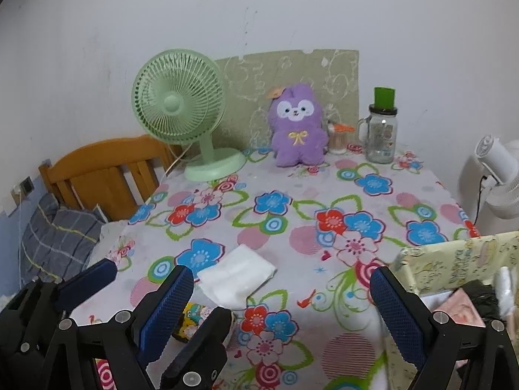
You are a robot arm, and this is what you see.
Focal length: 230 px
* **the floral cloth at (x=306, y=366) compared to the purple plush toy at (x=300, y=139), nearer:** floral cloth
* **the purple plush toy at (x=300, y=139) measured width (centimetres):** 12.3
